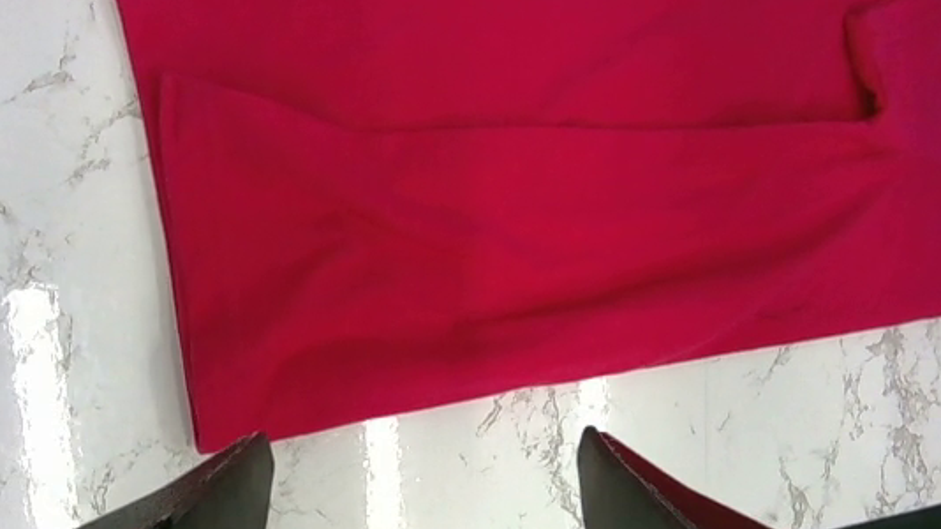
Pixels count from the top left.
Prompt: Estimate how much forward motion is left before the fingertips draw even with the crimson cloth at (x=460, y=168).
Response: 18.6 cm ahead.

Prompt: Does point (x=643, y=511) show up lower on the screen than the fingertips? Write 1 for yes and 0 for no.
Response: 1.

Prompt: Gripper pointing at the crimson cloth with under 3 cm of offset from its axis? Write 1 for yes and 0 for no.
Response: 0

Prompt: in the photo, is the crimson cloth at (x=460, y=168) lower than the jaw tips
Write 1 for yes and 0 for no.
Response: 0.

